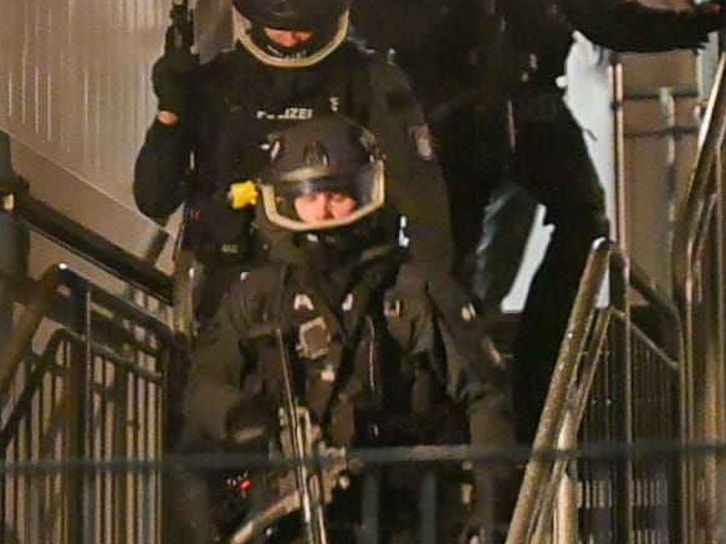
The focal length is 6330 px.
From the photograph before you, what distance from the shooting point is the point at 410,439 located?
1688cm

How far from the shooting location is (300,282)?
16.7 meters

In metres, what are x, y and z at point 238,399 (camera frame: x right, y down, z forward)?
(-0.33, 0.33, 16.57)

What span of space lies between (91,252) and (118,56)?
1206mm

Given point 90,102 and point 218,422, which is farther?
point 90,102

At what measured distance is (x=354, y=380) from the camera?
54.5ft

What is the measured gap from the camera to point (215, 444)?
16.5 metres

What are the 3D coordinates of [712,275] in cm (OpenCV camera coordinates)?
(107, 1, 1941)

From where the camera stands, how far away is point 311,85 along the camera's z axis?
16950 mm

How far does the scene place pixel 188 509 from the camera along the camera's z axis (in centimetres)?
1660

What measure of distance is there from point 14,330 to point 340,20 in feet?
9.21

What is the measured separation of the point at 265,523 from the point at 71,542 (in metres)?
3.36

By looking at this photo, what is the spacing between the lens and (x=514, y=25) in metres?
20.1

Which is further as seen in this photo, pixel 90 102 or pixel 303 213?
pixel 90 102

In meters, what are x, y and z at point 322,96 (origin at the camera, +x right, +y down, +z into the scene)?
(-0.11, -0.47, 16.92)

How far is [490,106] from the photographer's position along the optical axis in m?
19.9

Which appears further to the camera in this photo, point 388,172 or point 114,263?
point 114,263

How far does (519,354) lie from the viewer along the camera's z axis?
1996 cm

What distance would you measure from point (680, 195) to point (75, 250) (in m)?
3.07

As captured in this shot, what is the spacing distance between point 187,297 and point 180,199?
1.44 feet

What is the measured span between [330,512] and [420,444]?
396mm
